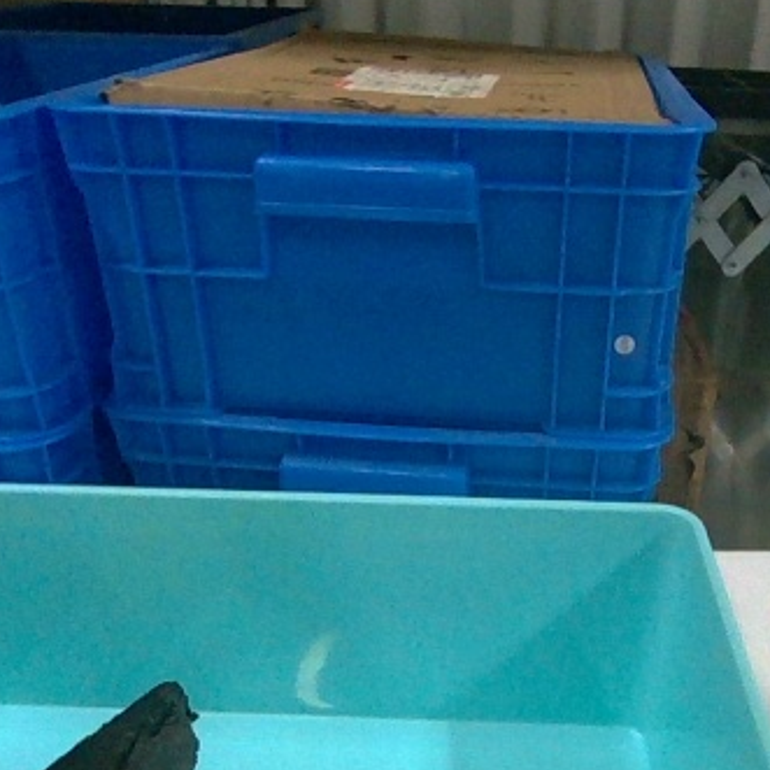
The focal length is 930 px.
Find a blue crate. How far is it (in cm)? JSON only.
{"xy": [331, 268], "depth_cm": 46.7}
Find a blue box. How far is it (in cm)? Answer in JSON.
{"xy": [522, 675], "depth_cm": 36.8}
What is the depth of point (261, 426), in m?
0.504
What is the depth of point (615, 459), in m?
0.507
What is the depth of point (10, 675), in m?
0.372
